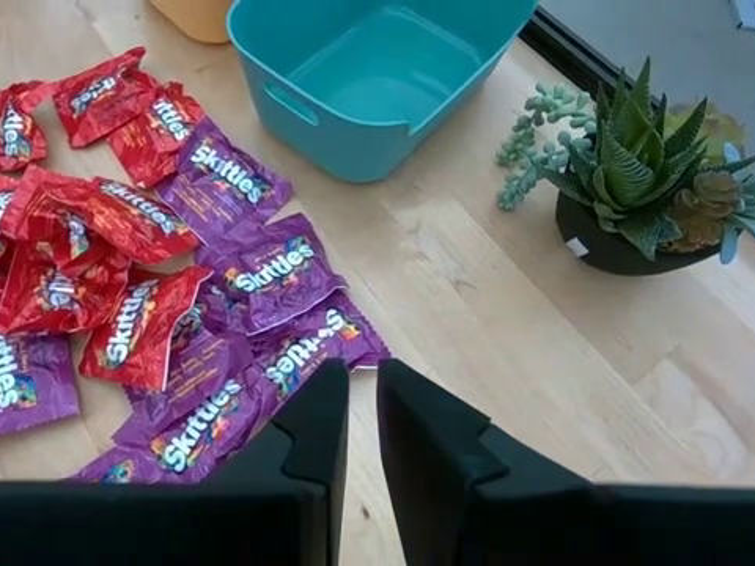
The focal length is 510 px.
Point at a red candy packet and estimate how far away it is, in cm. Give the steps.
Pixel: (7, 142)
Opposite edges: (0, 171), (9, 86)
Span in pixels = sqrt((9 - 0)^2 + (171 - 86)^2) = 85 px
Actual span ≈ 6.3 cm
Distance from the camera = focal length * actual span / span in pixels = 510 * 6.3 / 85 = 37.8 cm
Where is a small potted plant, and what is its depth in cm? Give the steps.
Pixel: (661, 202)
Opposite edges: (606, 270), (707, 102)
Span in pixels = sqrt((707 - 606)^2 + (270 - 102)^2) = 196 px
Actual span ≈ 10.6 cm
Distance from the camera = focal length * actual span / span in pixels = 510 * 10.6 / 196 = 27.6 cm
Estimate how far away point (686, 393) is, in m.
0.30
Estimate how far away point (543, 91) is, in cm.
35.5
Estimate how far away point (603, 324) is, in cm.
32.2
